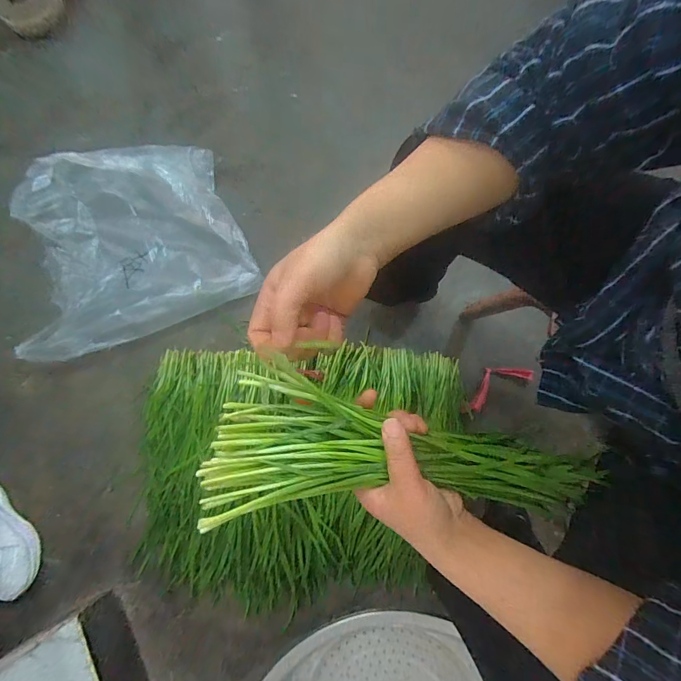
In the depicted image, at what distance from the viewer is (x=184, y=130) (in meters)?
1.086

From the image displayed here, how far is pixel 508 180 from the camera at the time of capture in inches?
11.10

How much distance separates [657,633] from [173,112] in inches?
53.52

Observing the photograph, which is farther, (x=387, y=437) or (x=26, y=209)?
(x=26, y=209)

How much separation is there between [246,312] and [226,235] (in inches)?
6.77

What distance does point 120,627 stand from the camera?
0.673m

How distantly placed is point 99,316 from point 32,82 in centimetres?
85.7

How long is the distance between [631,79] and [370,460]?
0.289 m

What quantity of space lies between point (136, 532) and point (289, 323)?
73.7 cm

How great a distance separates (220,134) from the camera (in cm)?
107.5

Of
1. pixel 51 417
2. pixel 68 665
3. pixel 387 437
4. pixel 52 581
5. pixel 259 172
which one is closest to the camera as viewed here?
pixel 387 437

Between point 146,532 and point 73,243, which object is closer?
point 146,532

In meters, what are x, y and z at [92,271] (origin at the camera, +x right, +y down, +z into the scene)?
(-0.565, -0.158, 0.836)

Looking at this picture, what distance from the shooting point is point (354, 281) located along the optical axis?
30.2 cm

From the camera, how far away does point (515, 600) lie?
0.258m

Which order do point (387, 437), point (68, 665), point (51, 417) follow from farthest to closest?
point (51, 417) → point (68, 665) → point (387, 437)

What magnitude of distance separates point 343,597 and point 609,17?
2.744ft

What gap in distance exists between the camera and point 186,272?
0.813m

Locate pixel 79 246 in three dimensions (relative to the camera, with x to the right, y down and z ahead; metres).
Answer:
(-0.597, -0.215, 0.837)

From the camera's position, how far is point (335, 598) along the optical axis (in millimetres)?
685

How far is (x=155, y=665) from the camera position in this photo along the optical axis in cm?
66.8

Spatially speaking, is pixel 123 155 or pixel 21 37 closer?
pixel 123 155

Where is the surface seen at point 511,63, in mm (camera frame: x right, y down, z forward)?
(124, -200, 265)
